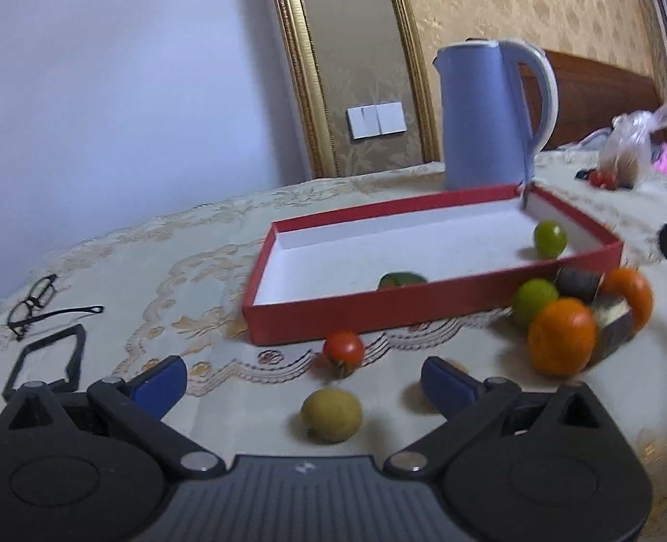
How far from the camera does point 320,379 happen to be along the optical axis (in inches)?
8.32

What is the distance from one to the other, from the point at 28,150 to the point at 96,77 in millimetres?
311

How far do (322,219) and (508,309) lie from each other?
0.232 m

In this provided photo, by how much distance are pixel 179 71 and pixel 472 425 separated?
1.069 m

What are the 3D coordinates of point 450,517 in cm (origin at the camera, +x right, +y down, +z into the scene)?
(2.0, 4.0, 4.6)

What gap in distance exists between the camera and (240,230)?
0.509 meters

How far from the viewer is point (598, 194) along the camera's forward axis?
0.428 meters

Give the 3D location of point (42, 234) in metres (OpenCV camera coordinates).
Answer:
(-0.900, -0.118, 0.836)

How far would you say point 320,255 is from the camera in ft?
1.238

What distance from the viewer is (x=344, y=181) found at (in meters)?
0.702

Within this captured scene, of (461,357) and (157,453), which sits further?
(461,357)

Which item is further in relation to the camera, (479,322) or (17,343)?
(17,343)

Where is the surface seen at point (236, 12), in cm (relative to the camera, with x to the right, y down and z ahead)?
(-26.3, -75.1, 80.6)

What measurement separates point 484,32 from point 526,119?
89.8 centimetres

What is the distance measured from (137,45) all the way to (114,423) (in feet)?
3.579

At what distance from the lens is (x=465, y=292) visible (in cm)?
23.1

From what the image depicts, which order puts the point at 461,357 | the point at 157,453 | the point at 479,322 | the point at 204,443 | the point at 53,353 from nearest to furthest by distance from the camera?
the point at 157,453 → the point at 204,443 → the point at 461,357 → the point at 479,322 → the point at 53,353

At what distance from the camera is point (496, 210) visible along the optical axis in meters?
0.399

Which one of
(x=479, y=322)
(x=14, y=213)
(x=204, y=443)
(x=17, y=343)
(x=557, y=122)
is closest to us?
(x=204, y=443)

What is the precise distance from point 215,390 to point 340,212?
25.1 centimetres

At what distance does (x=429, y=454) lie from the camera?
0.063 metres

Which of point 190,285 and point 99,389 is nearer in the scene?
point 99,389

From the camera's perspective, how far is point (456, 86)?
45.0cm
